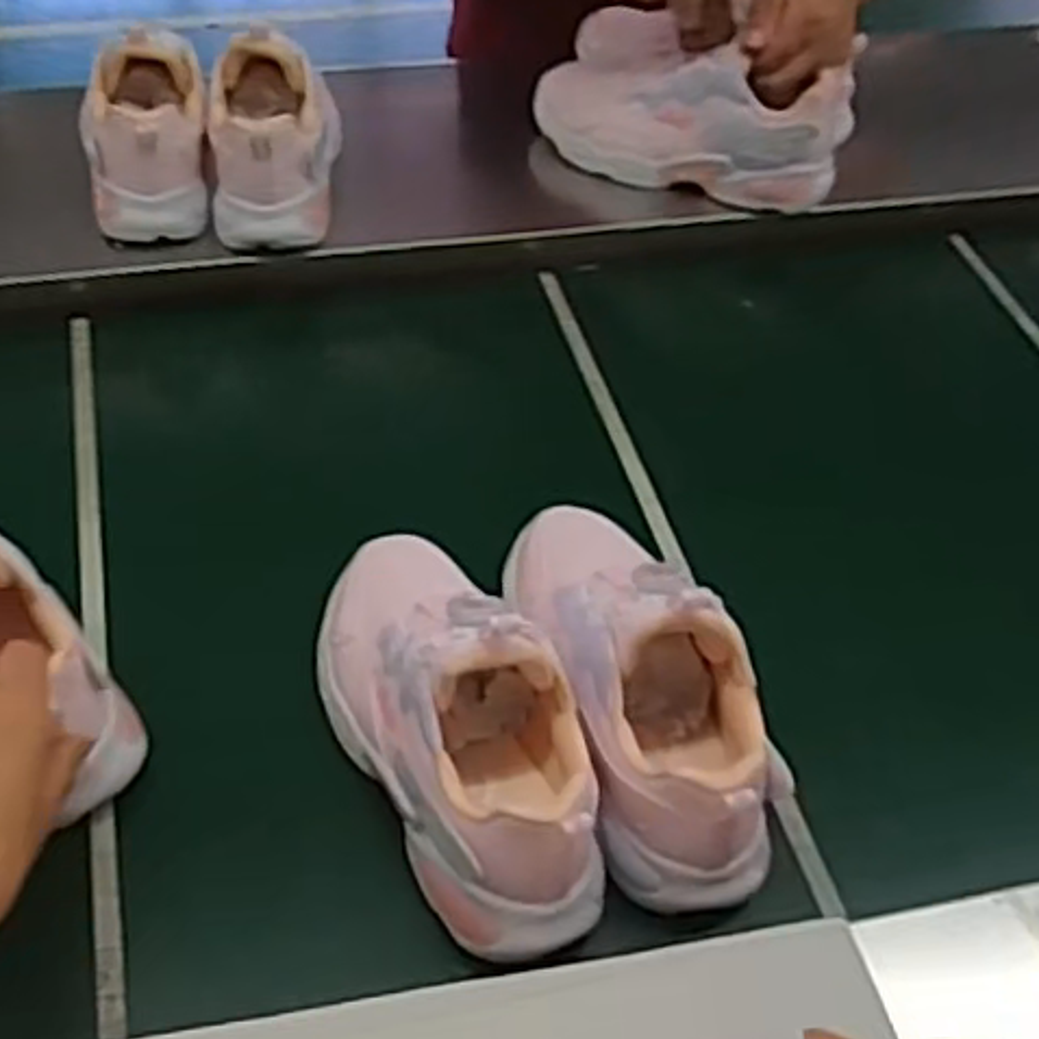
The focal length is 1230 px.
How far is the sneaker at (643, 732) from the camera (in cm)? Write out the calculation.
Edge pixels: (579, 506), (730, 907)
Physical size across the line of sight ≈ 19.6 cm
Size in pixels = √((730 − 579)² + (907 − 506)²) = 428 px
Depth = focal length × physical size / size in pixels = 1230 × 19.6 / 428 = 56.3 cm
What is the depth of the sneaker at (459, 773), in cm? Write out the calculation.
Edge pixels: (365, 542), (583, 938)
Physical size across the line of sight ≈ 20.0 cm
Size in pixels = √((583 − 365)² + (938 − 542)²) = 452 px
Depth = focal length × physical size / size in pixels = 1230 × 20.0 / 452 = 54.4 cm
